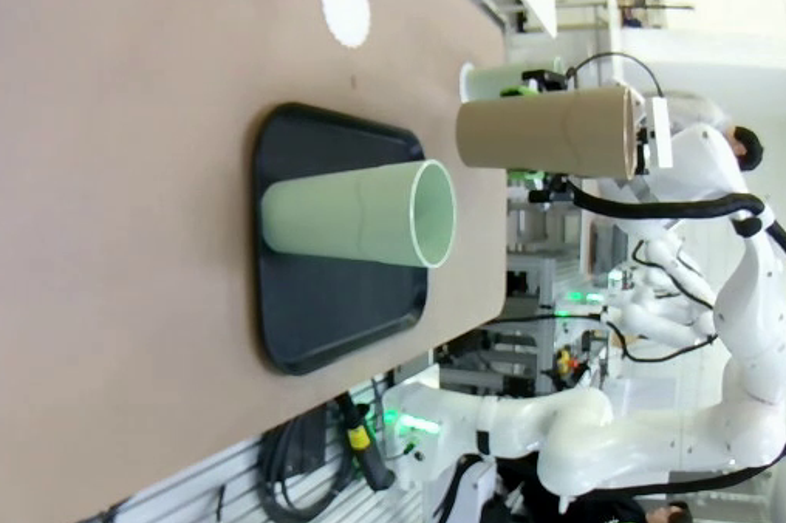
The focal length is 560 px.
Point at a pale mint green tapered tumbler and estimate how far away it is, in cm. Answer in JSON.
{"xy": [389, 214], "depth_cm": 41.5}
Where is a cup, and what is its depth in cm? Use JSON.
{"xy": [574, 132], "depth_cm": 45.7}
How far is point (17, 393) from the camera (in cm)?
28.8
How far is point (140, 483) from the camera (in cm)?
38.4
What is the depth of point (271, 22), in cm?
45.9
